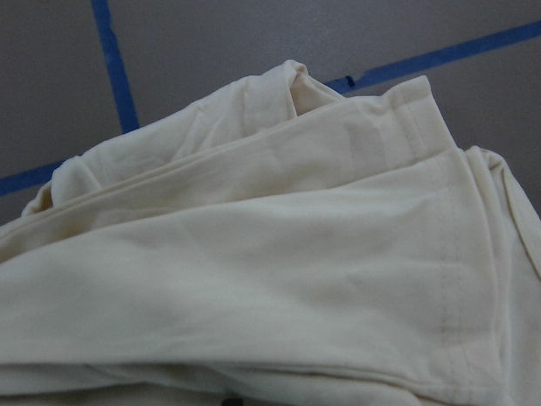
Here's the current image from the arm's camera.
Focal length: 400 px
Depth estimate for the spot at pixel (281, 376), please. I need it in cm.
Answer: 16.9 centimeters
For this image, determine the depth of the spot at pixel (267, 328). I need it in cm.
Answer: 17.1 centimeters
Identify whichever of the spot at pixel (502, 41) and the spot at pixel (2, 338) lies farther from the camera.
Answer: the spot at pixel (502, 41)
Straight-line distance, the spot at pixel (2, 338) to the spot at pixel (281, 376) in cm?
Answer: 11.7 centimeters
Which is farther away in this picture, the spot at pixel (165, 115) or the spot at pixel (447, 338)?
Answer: the spot at pixel (165, 115)
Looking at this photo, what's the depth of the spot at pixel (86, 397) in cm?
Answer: 17.3 centimeters
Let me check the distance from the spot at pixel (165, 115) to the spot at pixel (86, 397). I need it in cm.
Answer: 14.6 centimeters
